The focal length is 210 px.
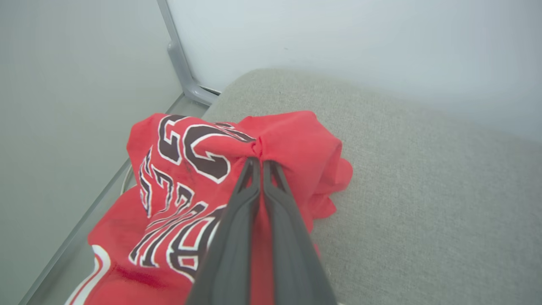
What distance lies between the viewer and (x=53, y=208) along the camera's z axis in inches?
16.61

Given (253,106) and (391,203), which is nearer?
(391,203)

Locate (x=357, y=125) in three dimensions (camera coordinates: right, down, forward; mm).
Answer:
(123, -29, 294)

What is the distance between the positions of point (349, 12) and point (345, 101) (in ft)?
0.602

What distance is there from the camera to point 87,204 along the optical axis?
19.68 inches

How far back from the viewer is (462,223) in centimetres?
21.2

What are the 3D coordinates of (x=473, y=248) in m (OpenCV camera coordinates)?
(0.205, 0.104, 0.198)

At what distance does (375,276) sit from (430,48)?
1.305 ft

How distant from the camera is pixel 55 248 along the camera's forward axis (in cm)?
45.1

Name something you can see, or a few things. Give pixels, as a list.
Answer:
- crumpled red jersey (186, 190)

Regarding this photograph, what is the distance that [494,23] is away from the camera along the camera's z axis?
11.71 inches

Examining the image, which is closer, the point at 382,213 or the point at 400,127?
the point at 382,213

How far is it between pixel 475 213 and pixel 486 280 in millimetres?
68

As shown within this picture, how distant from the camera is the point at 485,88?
376 mm

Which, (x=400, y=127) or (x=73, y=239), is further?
(x=73, y=239)

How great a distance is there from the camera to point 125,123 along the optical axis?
20.84 inches

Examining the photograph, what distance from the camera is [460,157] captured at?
264 mm

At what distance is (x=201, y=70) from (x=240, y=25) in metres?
0.264
